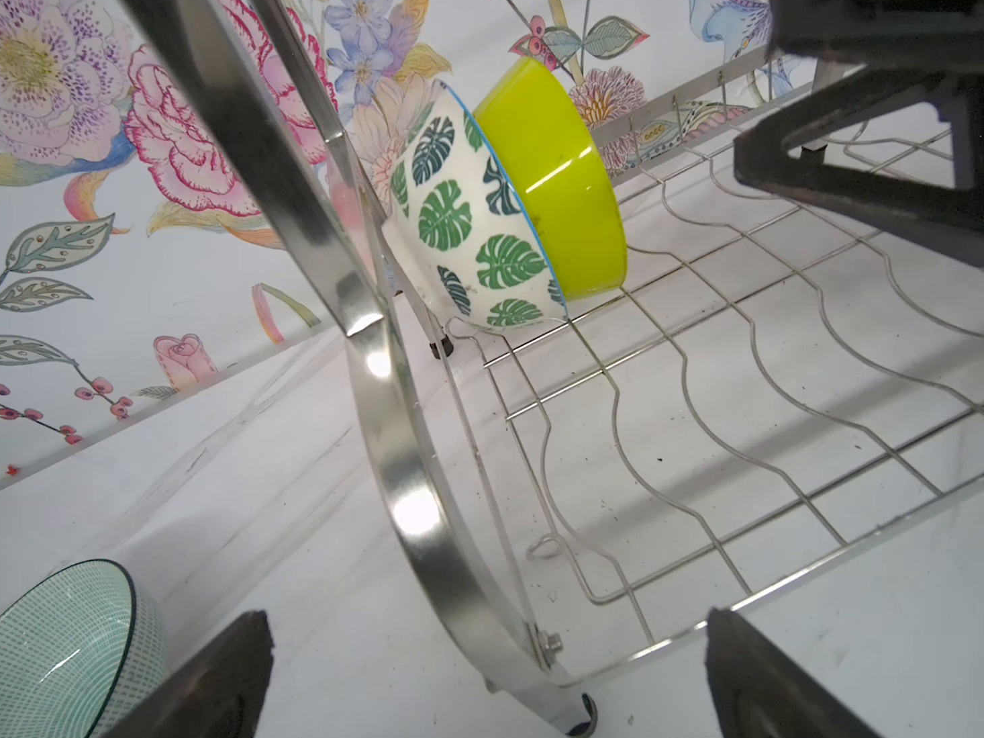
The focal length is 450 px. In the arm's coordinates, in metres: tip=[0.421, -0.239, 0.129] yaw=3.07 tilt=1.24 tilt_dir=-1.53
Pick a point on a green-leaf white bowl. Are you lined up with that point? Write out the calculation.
Green-leaf white bowl: at (464, 227)
Going straight down, the gripper lands at: (499, 659)
Error right in the image ≈ -0.004 m
Error up in the image ≈ 0.139 m
Image right, in the arm's axes = (cos(yaw), sin(yaw)) = (cos(3.07), sin(3.07)) = (-0.997, 0.072)
Image up, in the arm's axes = (-sin(yaw), cos(yaw)) = (-0.072, -0.997)
Move = error right * image right + error up * image up = -0.004 * (-0.997, 0.072) + 0.139 * (-0.072, -0.997) = (-0.006, -0.139) m
New position = tip + move = (0.421, -0.239) + (-0.006, -0.139) = (0.415, -0.378) m
Length of the move = sqrt((-0.006)^2 + (-0.139)^2) = 0.139 m
Lined up (within 0.02 m)? 0.139 >= 0.02, so no
